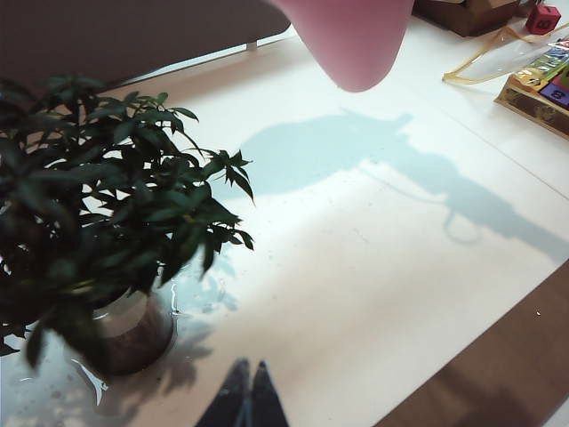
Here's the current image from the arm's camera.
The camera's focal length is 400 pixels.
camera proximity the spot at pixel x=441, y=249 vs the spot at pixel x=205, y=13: spot at pixel x=441, y=249
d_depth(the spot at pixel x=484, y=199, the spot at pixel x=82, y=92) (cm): 37.2
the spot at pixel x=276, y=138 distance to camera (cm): 70.8
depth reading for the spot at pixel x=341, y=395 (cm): 44.2
